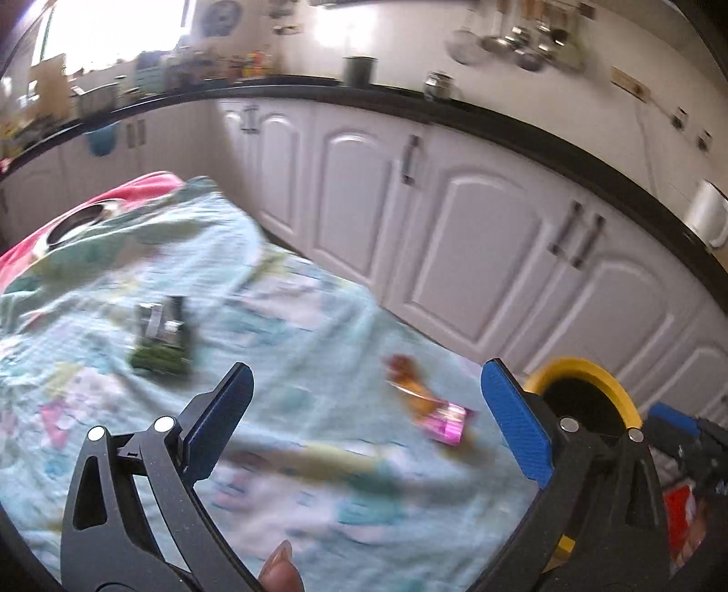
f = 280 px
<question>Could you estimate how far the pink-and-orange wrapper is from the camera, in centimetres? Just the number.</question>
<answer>16.8</answer>
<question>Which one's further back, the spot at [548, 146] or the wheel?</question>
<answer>no wheel in this image</answer>
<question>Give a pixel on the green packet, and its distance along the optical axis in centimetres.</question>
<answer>[162, 339], 16.7cm</answer>
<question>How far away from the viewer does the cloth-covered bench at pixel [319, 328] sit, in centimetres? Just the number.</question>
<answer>22.5</answer>
